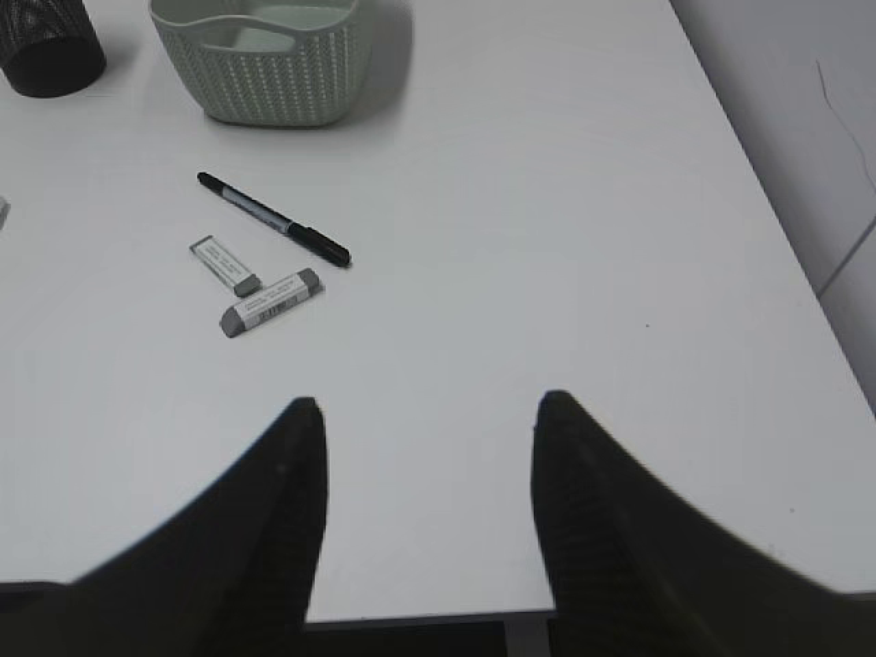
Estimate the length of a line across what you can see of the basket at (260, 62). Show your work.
Physical span ≈ 13.8 cm
Opposite edges: (173, 62), (367, 62)
Span in pixels = 367 − 173 = 194 px
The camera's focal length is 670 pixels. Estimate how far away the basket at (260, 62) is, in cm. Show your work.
Depth = focal length × physical span ÷ span in pixels = 670 × 13.8 ÷ 194 = 47.7 cm
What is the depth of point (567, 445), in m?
0.098
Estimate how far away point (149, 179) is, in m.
0.490
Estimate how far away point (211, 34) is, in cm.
47.8
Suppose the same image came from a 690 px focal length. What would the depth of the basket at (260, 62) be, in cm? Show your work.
Depth = focal length × physical span ÷ span in pixels = 690 × 13.8 ÷ 194 = 49.1 cm
